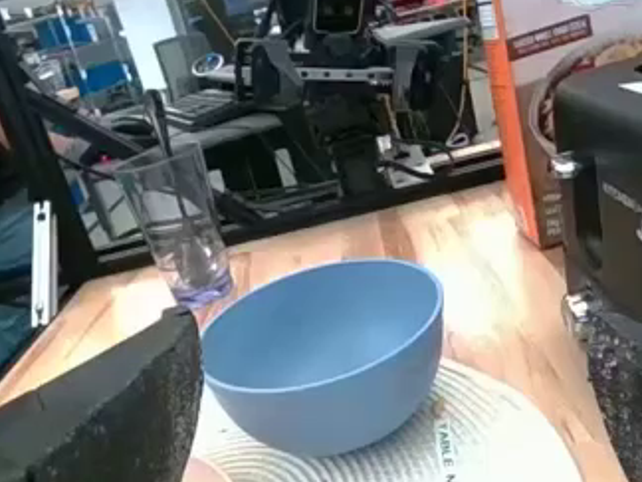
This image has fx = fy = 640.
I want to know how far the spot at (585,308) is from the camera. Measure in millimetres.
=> Around 366 millimetres.
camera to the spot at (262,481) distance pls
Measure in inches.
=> Estimated at 14.3 inches.
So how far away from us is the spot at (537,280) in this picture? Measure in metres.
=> Somewhere near 0.511 metres.
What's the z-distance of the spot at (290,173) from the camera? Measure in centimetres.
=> I'd estimate 133.2 centimetres.
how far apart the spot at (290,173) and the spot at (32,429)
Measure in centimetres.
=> My estimate is 127.7 centimetres.
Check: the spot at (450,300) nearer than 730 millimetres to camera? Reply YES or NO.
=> YES.
